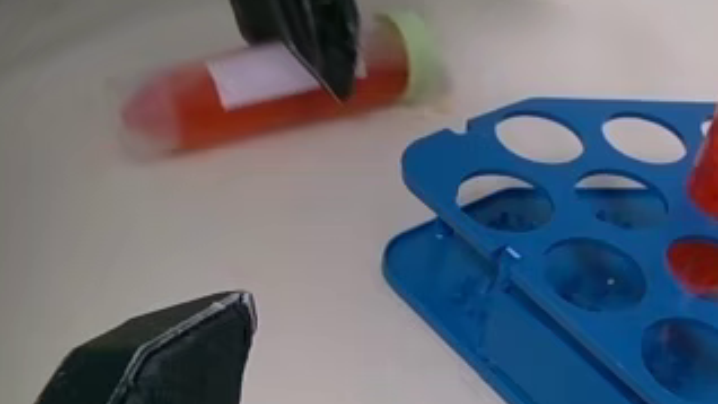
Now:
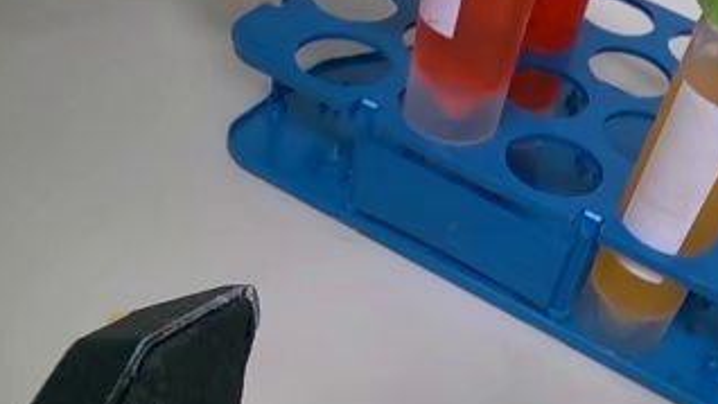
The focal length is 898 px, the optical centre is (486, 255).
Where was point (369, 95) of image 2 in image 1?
[515, 244]
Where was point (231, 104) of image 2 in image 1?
[400, 220]
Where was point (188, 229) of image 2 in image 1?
[317, 337]
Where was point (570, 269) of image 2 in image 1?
out of view
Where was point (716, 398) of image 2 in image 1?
out of view
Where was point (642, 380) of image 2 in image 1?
out of view
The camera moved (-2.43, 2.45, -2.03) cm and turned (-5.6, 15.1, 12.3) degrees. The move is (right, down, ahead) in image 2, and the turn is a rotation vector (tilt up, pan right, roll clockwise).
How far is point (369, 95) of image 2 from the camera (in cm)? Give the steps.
In image 1: (515, 244)
Lens distortion: small
Without the rotation = (515, 244) rotated by (5.6, -15.1, -12.3) degrees = (263, 174)
Disparity in x = 263 − 369 = -106 px
Pixels from centre = 263 − 486 = -223 px
Depth = (focal length × move right − pixels from centre × move ahead) ÷ disparity = (898 × (-2.43) − (-223) × (-2.03)) ÷ (-106) = (-2182.14 − 452.69) ÷ (-106) = -2634.83 ÷ (-106) = 24.9 cm
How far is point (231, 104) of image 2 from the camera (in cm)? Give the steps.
In image 1: (400, 220)
Lens distortion: small
Without the rotation = (400, 220) rotated by (5.6, -15.1, -12.3) degrees = (133, 174)
Disparity in x = 133 − 231 = -98 px
Pixels from centre = 133 − 486 = -353 px
Depth = (focal length × move right − pixels from centre × move ahead) ÷ disparity = (898 × (-2.43) − (-353) × (-2.03)) ÷ (-98) = (-2182.14 − 716.59) ÷ (-98) = -2898.73 ÷ (-98) = 29.6 cm
